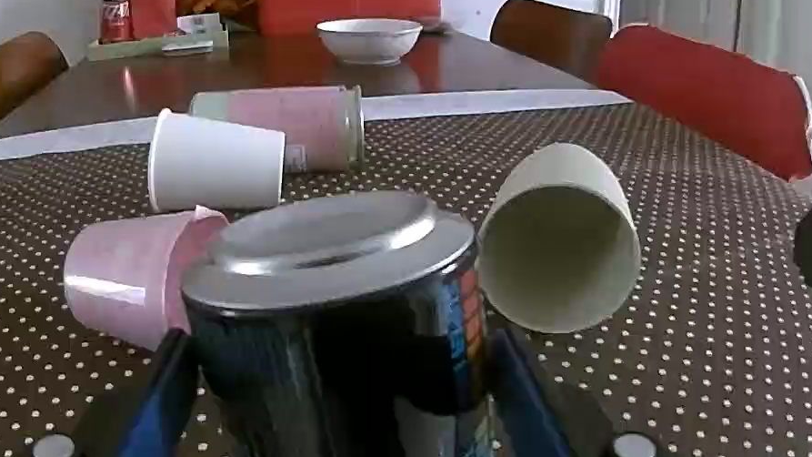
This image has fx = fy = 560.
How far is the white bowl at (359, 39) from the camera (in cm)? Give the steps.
True size ≈ 14.5 cm
Edges: (323, 41), (416, 41)
Size in pixels = 416 − 323 = 93 px
Distance = focal length × true size ÷ size in pixels = 560 × 14.5 ÷ 93 = 87.3 cm
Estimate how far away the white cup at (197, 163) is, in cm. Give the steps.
True size ≈ 8.9 cm
Edges: (149, 159), (282, 172)
Size in pixels = √((282 − 149)² + (172 − 159)²) = 134 px
Distance = focal length × true size ÷ size in pixels = 560 × 8.9 ÷ 134 = 37.2 cm
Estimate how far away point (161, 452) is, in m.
0.090
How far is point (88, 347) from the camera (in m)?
0.254
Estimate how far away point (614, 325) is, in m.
0.259
